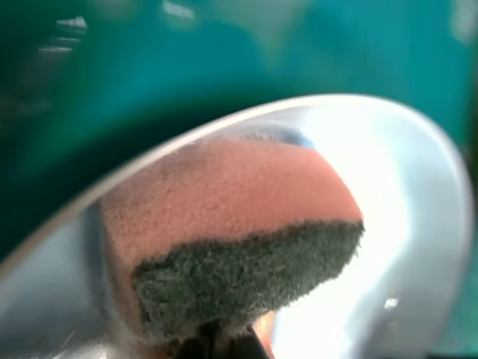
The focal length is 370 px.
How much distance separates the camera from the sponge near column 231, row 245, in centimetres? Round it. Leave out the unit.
9
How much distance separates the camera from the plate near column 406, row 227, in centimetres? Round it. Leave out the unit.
15
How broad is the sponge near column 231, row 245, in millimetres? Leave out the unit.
45
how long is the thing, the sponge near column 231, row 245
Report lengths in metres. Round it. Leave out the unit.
0.07
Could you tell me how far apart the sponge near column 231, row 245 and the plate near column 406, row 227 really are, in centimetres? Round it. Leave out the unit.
10
